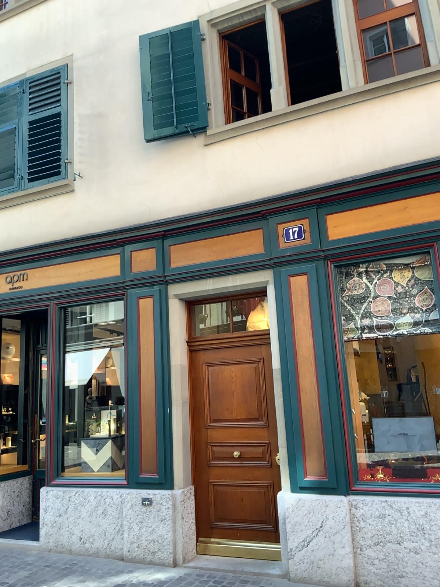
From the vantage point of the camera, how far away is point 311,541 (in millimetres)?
4230

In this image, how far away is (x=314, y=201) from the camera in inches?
186

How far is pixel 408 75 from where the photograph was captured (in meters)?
4.55

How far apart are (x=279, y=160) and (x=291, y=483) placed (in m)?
3.12

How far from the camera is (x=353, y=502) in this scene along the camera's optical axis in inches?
164

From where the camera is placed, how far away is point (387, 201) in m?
4.45

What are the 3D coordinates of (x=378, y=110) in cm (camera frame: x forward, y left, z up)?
(464, -149, 172)

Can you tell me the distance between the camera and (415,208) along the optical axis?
435 centimetres

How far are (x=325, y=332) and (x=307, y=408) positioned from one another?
0.71 m

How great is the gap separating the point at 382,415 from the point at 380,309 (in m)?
1.01

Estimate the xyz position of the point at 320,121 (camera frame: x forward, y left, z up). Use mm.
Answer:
(4863, -992, 1690)

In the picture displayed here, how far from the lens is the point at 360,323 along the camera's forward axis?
4570 millimetres

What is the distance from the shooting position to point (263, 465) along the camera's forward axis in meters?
4.89

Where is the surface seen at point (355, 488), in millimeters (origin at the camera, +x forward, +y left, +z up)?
(4203, -1152, -1686)

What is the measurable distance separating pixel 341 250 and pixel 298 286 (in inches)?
20.9

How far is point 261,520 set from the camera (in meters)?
4.82
